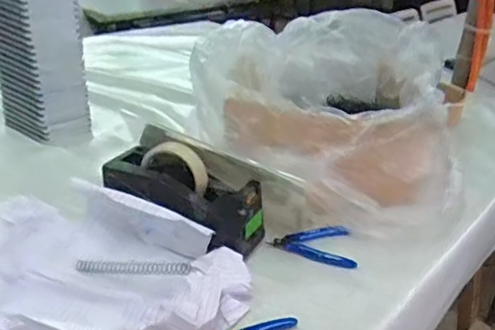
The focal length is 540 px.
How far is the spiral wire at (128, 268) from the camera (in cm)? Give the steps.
Edge pixels: (75, 267), (195, 269)
Actual size: about 14.0 cm
Size in pixels = sqrt((195 - 75)^2 + (269 - 267)^2) = 120 px
Distance from the camera = focal length * actual size / size in pixels = 540 * 14.0 / 120 = 63.0 cm
